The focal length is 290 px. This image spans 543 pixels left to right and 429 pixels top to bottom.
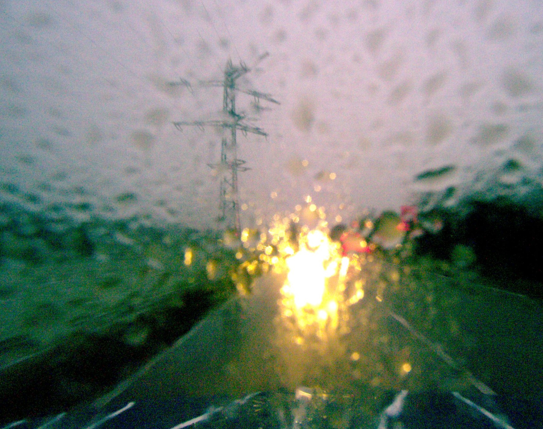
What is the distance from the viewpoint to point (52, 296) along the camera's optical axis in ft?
82.1

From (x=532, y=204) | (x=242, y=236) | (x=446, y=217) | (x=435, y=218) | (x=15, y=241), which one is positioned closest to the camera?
(x=532, y=204)

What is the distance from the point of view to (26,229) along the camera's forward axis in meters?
74.7

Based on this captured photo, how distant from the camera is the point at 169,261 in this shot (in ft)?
224

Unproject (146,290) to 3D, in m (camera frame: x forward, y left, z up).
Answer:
(26.74, 10.72, -6.76)

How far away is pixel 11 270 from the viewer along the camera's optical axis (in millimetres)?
50281

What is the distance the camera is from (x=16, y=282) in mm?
35045

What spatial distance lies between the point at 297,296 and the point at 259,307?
1.42m

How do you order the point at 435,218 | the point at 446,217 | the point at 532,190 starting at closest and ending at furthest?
the point at 532,190, the point at 446,217, the point at 435,218

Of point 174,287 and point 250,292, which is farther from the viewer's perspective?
point 174,287

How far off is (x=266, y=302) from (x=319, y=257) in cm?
1673

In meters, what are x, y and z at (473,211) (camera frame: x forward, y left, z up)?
(16.87, -12.68, 0.19)

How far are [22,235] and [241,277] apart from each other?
3233 inches

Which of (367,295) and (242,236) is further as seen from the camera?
(242,236)

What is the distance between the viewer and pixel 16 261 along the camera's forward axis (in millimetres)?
70841

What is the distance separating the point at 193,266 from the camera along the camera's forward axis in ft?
171

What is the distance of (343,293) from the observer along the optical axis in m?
8.89

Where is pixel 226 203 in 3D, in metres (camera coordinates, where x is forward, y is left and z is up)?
(46.39, 6.50, 1.51)

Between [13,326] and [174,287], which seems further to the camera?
[174,287]

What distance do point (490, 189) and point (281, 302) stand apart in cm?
1675

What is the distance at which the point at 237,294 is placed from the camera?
9.92m

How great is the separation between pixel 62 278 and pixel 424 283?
42.3 m

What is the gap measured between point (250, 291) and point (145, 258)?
3067 inches
